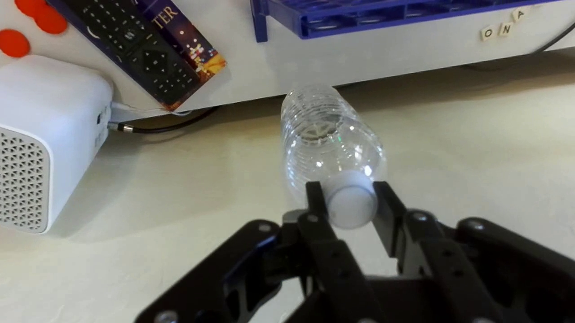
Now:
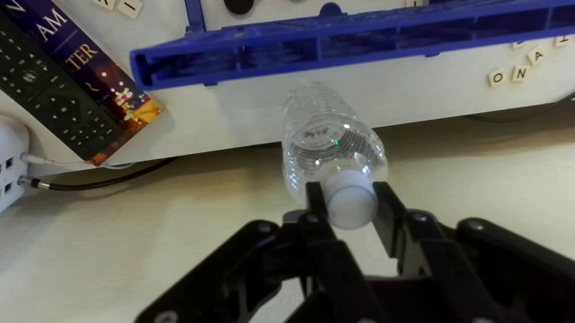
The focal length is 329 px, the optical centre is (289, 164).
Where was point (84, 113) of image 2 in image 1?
[171, 65]
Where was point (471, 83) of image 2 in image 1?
[467, 38]
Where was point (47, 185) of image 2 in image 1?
[131, 129]
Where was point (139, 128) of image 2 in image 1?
[207, 78]
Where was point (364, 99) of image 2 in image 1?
[383, 53]
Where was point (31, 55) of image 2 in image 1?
[132, 17]
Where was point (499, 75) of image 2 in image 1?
[489, 31]
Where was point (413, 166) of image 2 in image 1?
[419, 108]
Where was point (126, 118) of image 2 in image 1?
[197, 70]
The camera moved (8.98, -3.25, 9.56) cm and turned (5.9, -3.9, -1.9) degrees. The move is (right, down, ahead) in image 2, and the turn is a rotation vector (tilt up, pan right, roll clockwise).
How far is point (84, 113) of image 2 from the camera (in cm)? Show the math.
Same point in image 1: (171, 65)
Lens distortion: small
Without the rotation = (171, 65) rotated by (-5.9, 3.9, 1.9) degrees = (201, 99)
Parallax in x = 201 - 84 = 117 px
Pixels from centre = 201 - 289 = -88 px
Depth = (focal length * move right - pixels from centre * move ahead) / parallax = (329 * 8.98 - (-88) * 9.56) / 117 = (2954.42 - (-841.28)) / 117 = 3795.7 / 117 = 32.4 cm
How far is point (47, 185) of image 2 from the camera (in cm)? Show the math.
Same point in image 1: (131, 129)
Lens distortion: small
Without the rotation = (131, 129) rotated by (-5.9, 3.9, 1.9) degrees = (159, 159)
Parallax in x = 159 - 47 = 112 px
Pixels from centre = 159 - 289 = -130 px
Depth = (focal length * move right - pixels from centre * move ahead) / parallax = (329 * 8.98 - (-130) * 9.56) / 112 = (2954.42 - (-1242.8)) / 112 = 4197.22 / 112 = 37.5 cm
